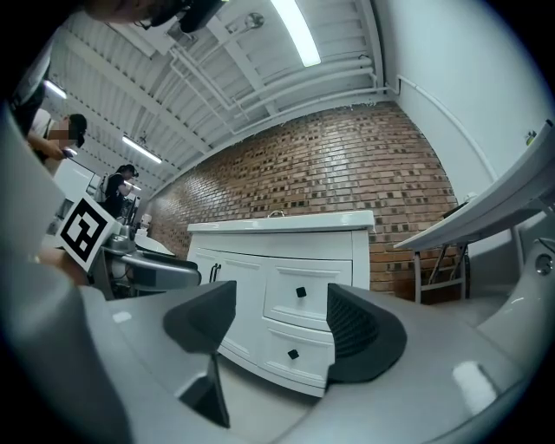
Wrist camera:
**Could you estimate how far the point at (315, 169) is from the camera? Roughly is fine. Write numbers in words.**
one hundred eight centimetres

**Between the point at (293, 146) and the point at (196, 132), which is further from where the shot was taken?**
the point at (196, 132)

**Estimate the distance from the camera to the point at (188, 154). Roughly is fine. Write numbers in words.**
two hundred seventy-four centimetres

**What's the range from the camera to the point at (336, 218)? Roughly is fine. Write numbers in words.**
thirty-eight centimetres

**Estimate depth: the point at (245, 194). Roughly is fine. Write numbers in words.**
one hundred forty-one centimetres

